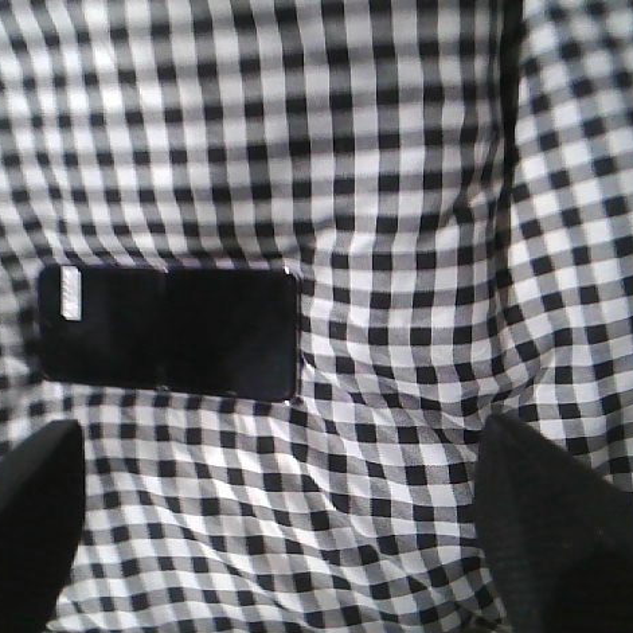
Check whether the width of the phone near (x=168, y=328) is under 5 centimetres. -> no
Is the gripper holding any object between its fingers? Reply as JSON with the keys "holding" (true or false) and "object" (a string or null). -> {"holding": false, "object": null}
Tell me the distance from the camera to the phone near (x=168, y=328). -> ~38.7 centimetres
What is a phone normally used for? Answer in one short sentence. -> It is used for making calls, sending messages and running apps.
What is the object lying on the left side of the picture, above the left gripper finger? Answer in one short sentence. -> It looks like a black folding phone lying open.
